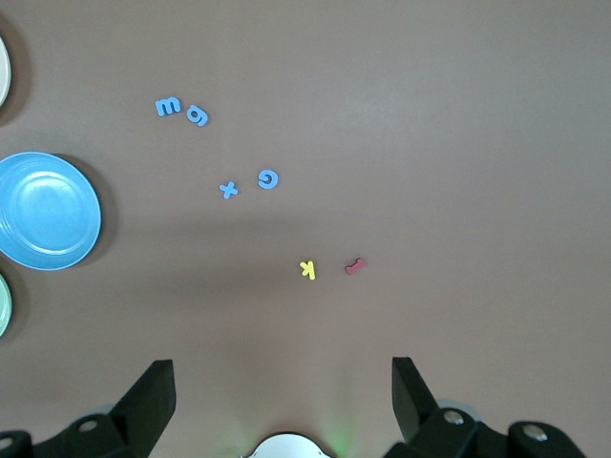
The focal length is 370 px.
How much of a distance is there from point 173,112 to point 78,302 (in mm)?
386

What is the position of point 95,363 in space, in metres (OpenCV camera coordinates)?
(-0.399, 0.250, 0.689)

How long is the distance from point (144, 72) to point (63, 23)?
0.14m

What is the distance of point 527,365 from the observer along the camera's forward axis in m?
0.68

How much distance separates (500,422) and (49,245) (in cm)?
89.1

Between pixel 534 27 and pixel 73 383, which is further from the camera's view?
pixel 73 383

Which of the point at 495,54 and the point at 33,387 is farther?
the point at 33,387

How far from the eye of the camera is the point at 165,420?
0.14m

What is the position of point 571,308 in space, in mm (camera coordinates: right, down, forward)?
(474, 141, 657)

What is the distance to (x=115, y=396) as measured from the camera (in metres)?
0.70

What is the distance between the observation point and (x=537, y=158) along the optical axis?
606 millimetres

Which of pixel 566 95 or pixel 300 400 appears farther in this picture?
pixel 300 400

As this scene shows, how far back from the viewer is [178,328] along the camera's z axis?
0.67 meters

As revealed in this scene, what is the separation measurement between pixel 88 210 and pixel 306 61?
439 mm

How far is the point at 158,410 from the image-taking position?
0.433 ft

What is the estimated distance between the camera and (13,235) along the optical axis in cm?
62.6

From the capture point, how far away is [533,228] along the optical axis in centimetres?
62.9
